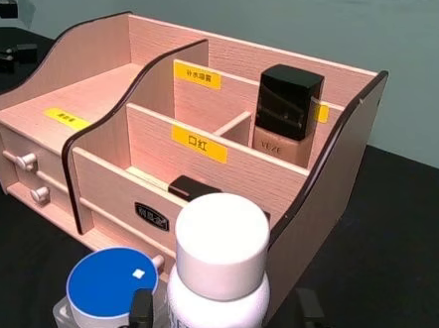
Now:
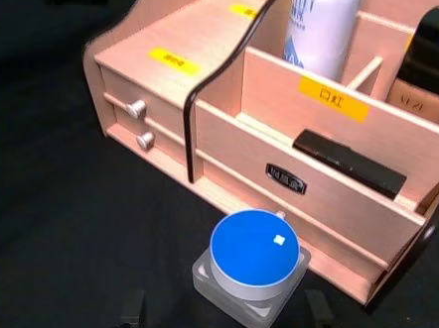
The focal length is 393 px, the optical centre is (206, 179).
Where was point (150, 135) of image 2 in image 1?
[45, 189]
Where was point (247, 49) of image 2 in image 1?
[128, 104]
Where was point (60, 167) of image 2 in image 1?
out of view
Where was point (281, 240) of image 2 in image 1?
[140, 273]
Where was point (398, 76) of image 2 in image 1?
[256, 124]
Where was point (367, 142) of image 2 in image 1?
[233, 183]
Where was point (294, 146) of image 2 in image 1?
[168, 189]
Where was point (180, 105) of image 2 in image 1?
[60, 153]
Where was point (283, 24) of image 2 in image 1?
[168, 87]
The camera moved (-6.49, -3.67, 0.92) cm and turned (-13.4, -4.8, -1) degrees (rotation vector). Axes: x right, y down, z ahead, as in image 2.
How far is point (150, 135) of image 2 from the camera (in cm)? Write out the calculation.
In image 1: (45, 189)
Lens distortion: small
Corrected for the turn = (45, 189) rotated by (13.4, 4.8, 1) degrees = (80, 94)
Shift in x = 80 − 150 = -70 px
Pixels from centre = 80 − 206 = -126 px
Depth = (focal length × move right − pixels from centre × move ahead) / shift = (393 × (-6.49) − (-126) × 0.92) / (-70) = (-2550.57 − (-115.92)) / (-70) = -2434.65 / (-70) = 34.8 cm
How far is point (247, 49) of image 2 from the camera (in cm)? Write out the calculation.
In image 1: (128, 104)
Lens distortion: small
Corrected for the turn = (128, 104) rotated by (13.4, 4.8, 1) degrees = (159, 3)
Shift in x = 159 − 247 = -88 px
Pixels from centre = 159 − 206 = -47 px
Depth = (focal length × move right − pixels from centre × move ahead) / shift = (393 × (-6.49) − (-47) × 0.92) / (-88) = (-2550.57 − (-43.24)) / (-88) = -2507.33 / (-88) = 28.5 cm
